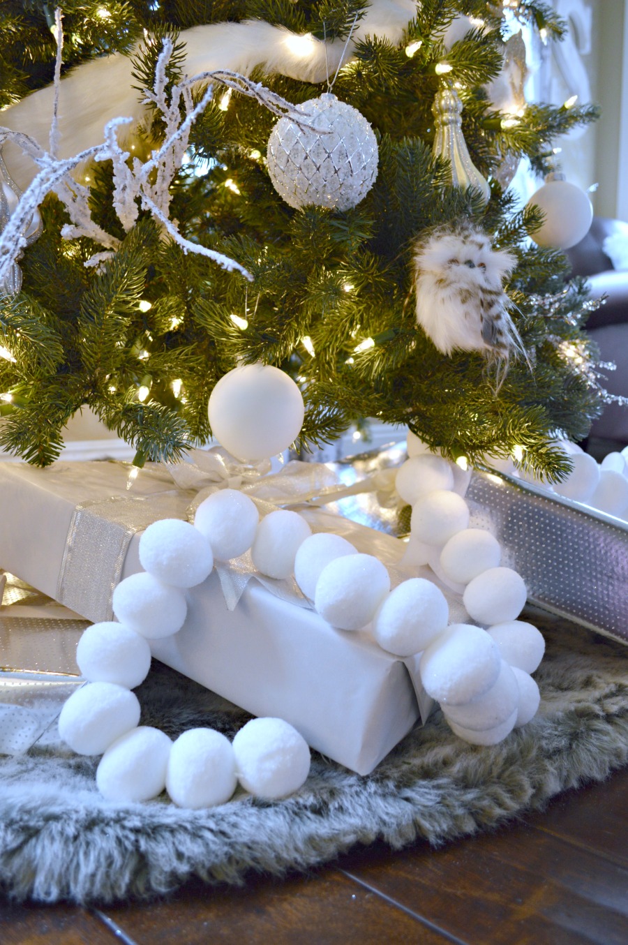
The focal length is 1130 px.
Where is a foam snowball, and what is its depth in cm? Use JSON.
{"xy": [201, 769], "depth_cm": 79.4}
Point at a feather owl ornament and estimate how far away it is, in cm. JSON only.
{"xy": [465, 292], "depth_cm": 96.7}
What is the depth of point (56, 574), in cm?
102.2
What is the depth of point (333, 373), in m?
1.098
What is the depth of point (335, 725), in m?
0.842
